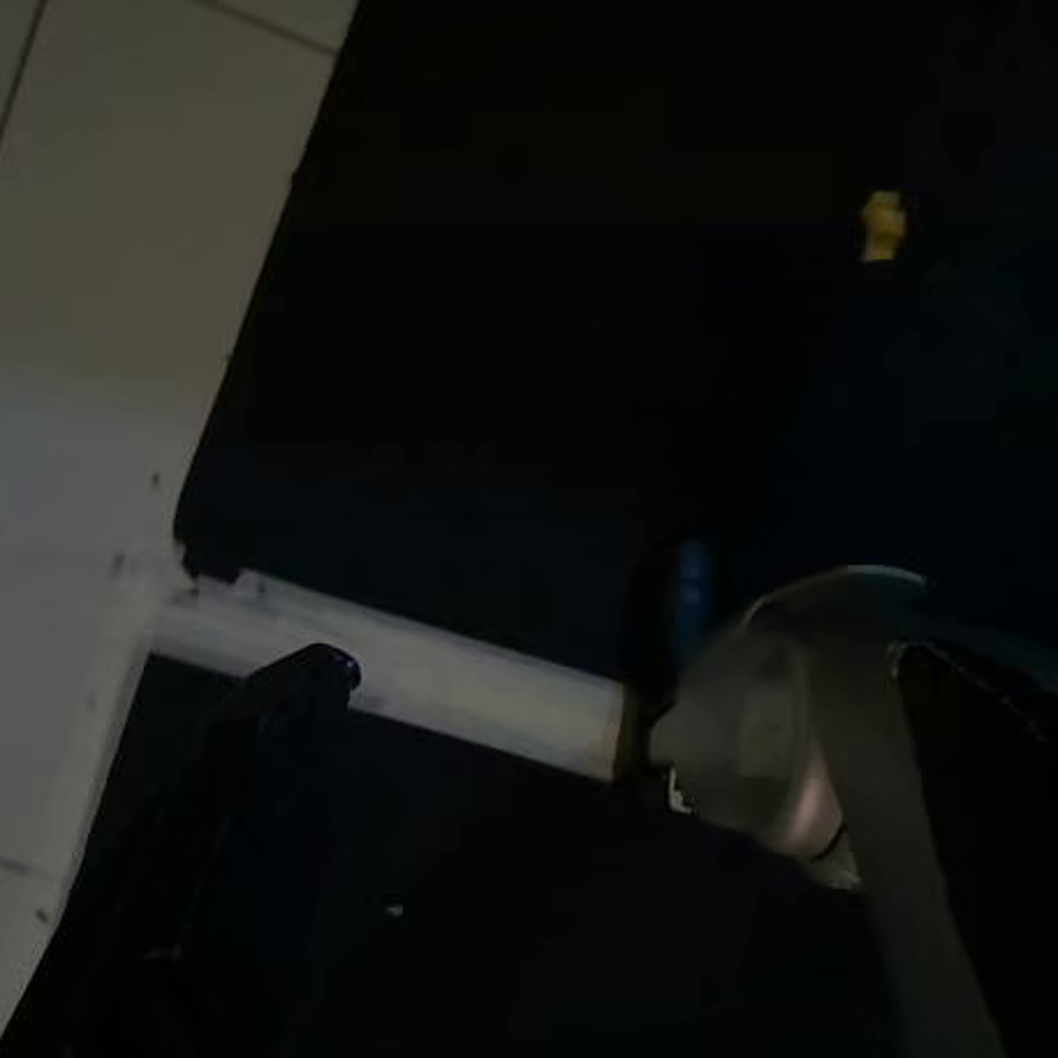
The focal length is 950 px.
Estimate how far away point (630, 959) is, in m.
0.690
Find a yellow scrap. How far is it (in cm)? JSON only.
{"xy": [878, 221], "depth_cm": 66.5}
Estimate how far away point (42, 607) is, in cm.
62.8
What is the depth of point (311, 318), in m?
0.631
